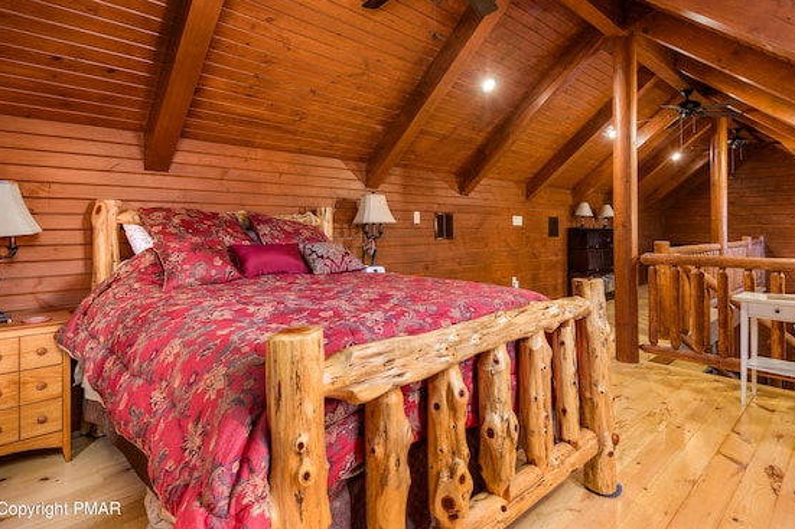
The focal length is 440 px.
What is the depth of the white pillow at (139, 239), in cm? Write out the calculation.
Edge pixels: (124, 223), (139, 253)
Actual size ≈ 20.3 cm
Apparent size = sqrt((139 - 124)^2 + (253 - 223)^2) = 34 px
Distance from the camera = focal length * actual size / apparent size = 440 * 20.3 / 34 = 262.7 cm
